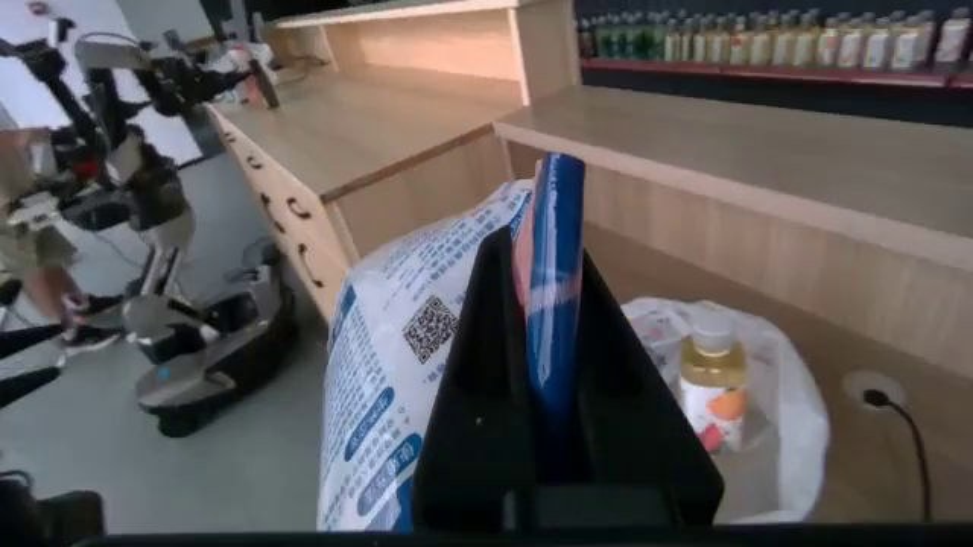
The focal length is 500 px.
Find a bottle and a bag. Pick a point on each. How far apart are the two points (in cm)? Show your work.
Bottle: at (710, 350), depth ≈ 46.7 cm
Bag: at (771, 473), depth ≈ 47.0 cm
Offset across the image ≈ 13.3 cm
Depth offset = 47.0 - 46.7 = 0.3 cm
Total distance = √(offset across the image² + depth offset²) = √(13.3² + 0.3²) = 13.3 cm
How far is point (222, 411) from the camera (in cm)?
185.5
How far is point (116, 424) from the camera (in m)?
1.949
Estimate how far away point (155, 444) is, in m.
1.791
